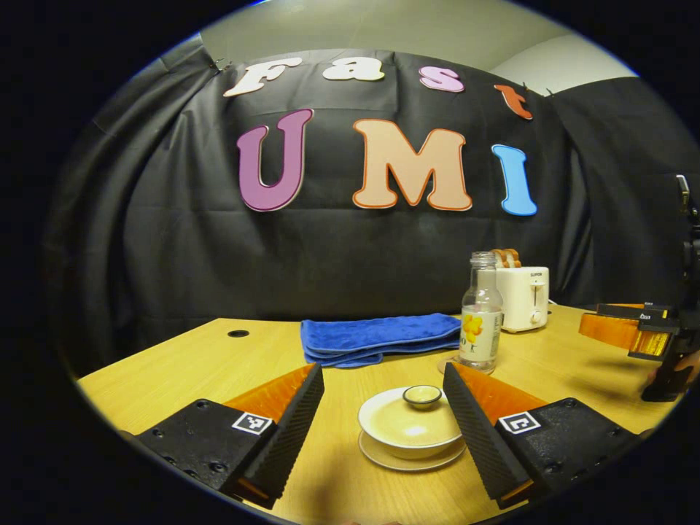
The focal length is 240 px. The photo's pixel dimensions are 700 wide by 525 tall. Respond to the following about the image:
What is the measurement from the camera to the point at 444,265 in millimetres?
599

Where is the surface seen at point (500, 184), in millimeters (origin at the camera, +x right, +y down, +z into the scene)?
(457, -284, 577)

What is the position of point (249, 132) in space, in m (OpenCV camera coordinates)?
(-0.326, -0.449, 0.569)

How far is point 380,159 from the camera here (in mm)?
584

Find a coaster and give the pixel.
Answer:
[456,361]

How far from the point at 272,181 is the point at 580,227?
103.2 cm

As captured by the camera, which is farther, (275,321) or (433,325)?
(275,321)

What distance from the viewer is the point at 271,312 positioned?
62.8 centimetres

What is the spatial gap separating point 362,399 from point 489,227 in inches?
23.96

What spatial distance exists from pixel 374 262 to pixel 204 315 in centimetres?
54.2

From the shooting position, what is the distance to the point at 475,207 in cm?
58.6

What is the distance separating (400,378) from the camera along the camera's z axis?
28.5 centimetres

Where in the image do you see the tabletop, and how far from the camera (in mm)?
(209, 364), 302 mm

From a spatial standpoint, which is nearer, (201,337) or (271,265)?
(201,337)

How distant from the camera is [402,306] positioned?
611mm

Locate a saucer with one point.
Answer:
(384, 456)

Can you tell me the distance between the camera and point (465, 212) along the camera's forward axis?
58.9cm

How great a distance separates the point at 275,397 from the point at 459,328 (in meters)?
0.368

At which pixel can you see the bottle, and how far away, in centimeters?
(480, 313), 25.8 centimeters

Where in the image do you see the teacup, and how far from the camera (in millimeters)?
(410, 430), 111 millimeters

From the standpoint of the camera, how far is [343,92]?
23.31 inches
